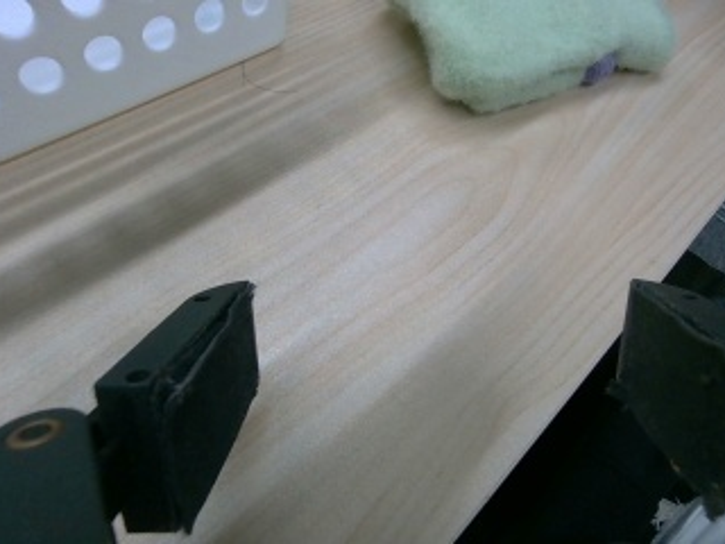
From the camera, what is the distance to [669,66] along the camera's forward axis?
0.198m

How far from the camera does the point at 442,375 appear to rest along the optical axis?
4.82 inches

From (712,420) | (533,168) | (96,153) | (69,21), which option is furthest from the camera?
(533,168)

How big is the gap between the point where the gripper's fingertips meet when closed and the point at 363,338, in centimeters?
2.4

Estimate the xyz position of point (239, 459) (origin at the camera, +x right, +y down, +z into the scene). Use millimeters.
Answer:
(-26, 40, 108)

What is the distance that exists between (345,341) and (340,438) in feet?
0.077

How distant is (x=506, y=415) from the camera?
0.120 metres

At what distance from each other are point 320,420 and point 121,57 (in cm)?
10.5

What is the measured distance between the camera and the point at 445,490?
0.360 ft

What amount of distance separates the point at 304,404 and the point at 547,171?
109 mm

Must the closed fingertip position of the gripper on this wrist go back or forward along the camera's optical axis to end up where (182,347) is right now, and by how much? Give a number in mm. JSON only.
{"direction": "back", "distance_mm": 41}

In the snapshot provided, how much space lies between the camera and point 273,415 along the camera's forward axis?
11.3cm

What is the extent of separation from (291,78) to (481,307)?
97mm

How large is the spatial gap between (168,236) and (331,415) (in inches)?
2.44

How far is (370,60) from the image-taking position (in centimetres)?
17.3

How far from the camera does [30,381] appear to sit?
110 millimetres

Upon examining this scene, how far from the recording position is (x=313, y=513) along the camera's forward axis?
0.104 m

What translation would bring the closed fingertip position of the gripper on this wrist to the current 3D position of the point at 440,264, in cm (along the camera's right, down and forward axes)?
(0.4, -1.0, 2.5)

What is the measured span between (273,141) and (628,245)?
0.115 m

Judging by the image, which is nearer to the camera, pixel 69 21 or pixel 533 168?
pixel 69 21

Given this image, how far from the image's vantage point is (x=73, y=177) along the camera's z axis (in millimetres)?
135

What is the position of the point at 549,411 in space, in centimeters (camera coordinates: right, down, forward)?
(4.8, 3.6, 12.2)

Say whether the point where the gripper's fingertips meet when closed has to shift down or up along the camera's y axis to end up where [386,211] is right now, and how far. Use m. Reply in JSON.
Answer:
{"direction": "up", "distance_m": 0.025}

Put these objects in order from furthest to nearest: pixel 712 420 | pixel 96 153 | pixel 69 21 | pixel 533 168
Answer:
pixel 533 168, pixel 96 153, pixel 69 21, pixel 712 420

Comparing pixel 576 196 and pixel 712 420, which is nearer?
pixel 712 420

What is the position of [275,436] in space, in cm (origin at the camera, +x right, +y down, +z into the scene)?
(-1.9, 3.6, 11.1)
